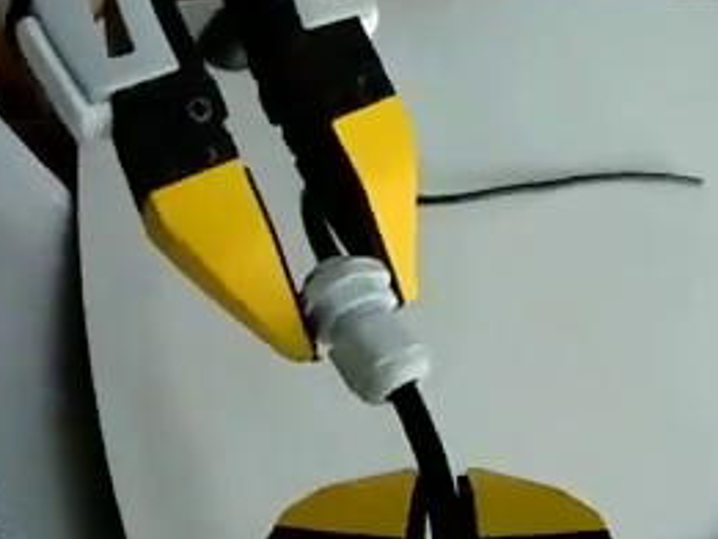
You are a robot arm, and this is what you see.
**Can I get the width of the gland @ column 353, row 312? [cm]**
1.9 centimetres

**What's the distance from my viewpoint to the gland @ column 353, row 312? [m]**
0.118 metres

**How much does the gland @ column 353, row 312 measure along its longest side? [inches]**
1.2 inches

